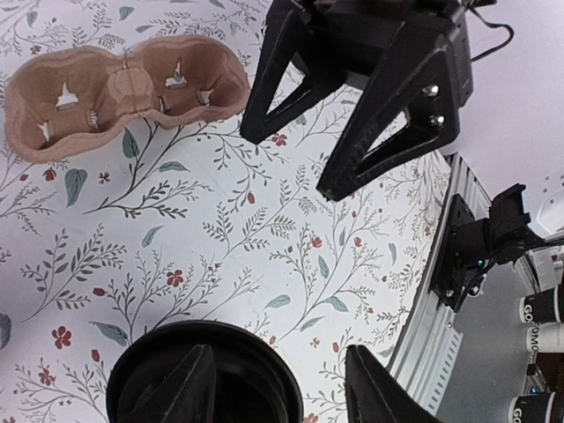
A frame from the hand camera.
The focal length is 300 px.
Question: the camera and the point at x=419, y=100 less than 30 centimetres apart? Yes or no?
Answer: Yes.

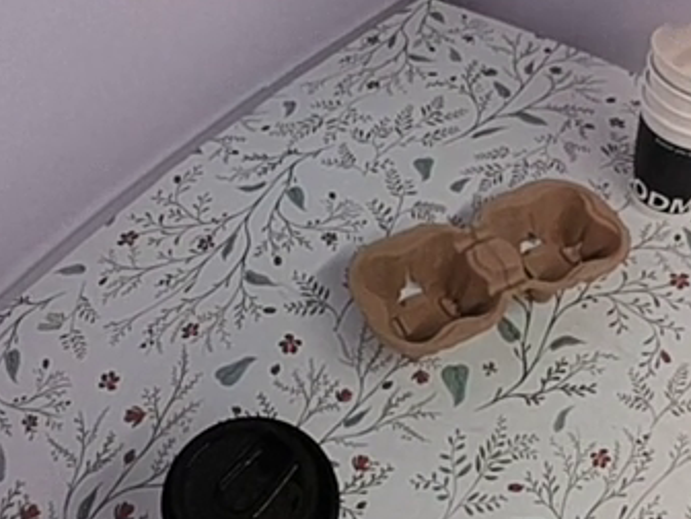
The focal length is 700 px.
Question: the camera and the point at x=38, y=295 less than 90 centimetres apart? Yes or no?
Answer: Yes.

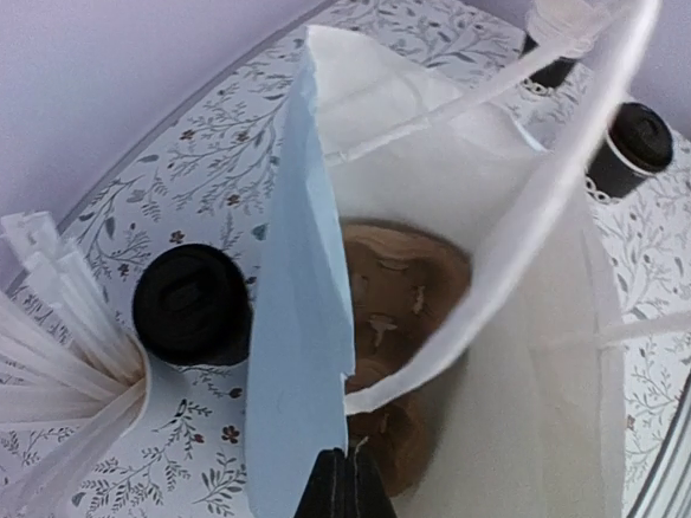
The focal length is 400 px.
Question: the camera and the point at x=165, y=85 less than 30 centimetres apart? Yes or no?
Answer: No.

